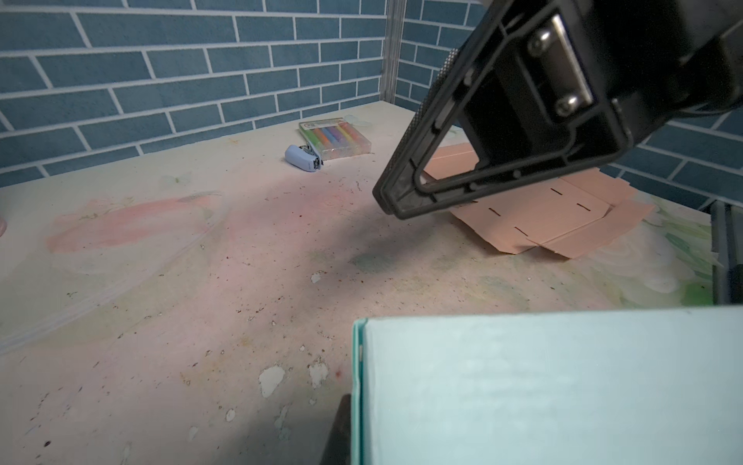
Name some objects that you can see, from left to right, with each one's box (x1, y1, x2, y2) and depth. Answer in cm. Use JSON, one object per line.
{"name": "blue stapler", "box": [285, 145, 323, 172], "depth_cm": 42.6}
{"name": "colorful marker set", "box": [299, 118, 371, 161], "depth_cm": 50.1}

